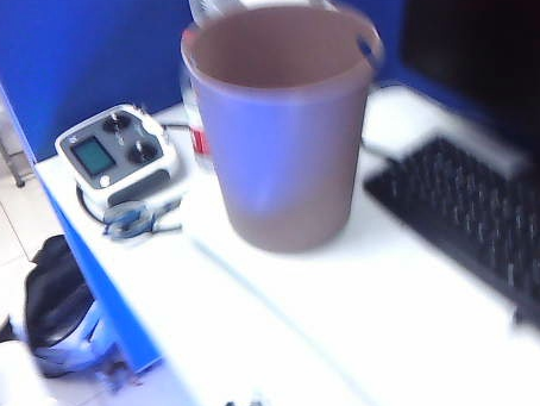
Now determine: point (29, 298) or point (324, 283), which is farther from the camera? Point (29, 298).
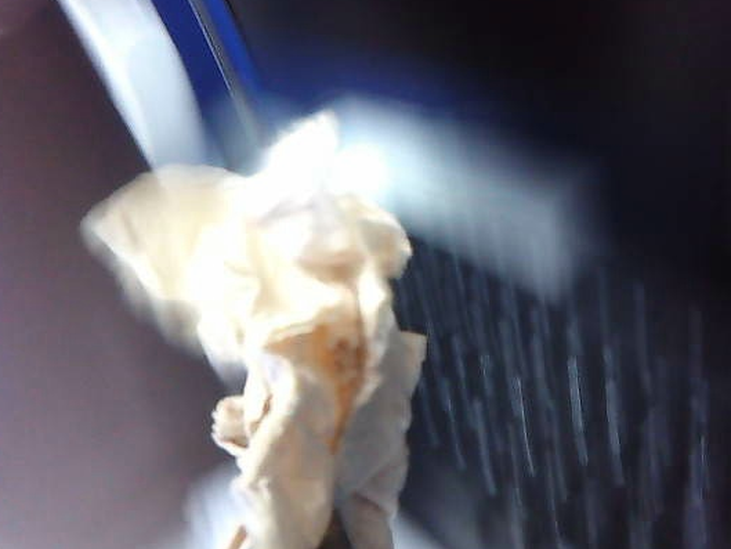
Now determine: point (553, 315) or point (495, 31), which is farther from the camera? Point (553, 315).
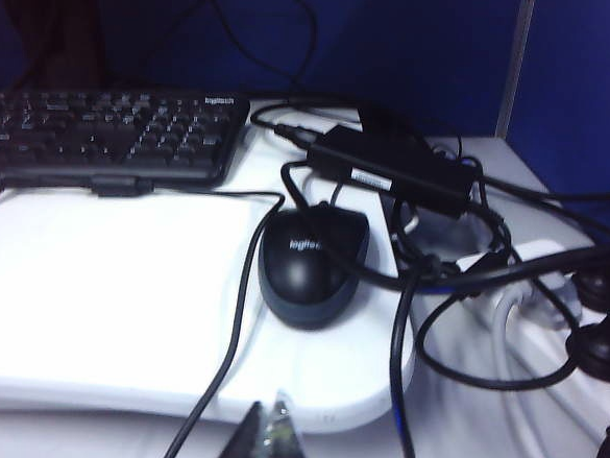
Now determine: point (22, 267) or the mouse at (311, 262), which is farther from the camera? Point (22, 267).
